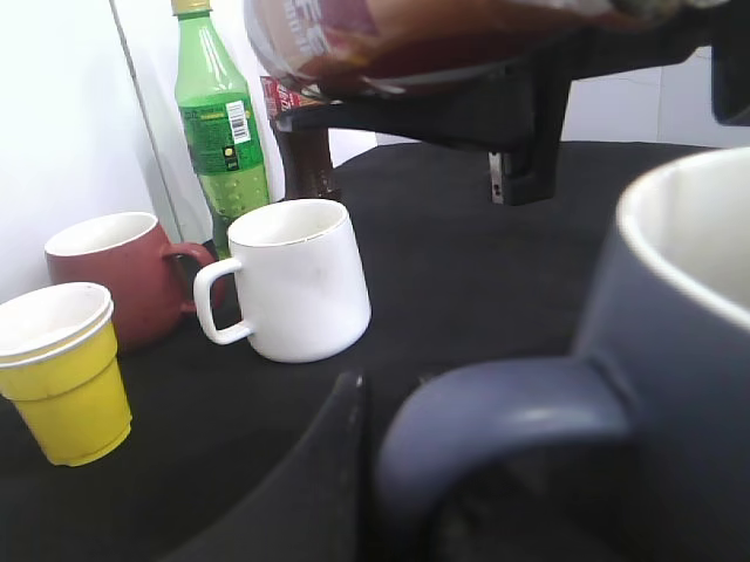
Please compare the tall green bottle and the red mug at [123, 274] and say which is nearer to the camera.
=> The red mug
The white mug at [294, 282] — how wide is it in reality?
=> 11.1 centimeters
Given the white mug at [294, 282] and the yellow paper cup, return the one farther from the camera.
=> The white mug
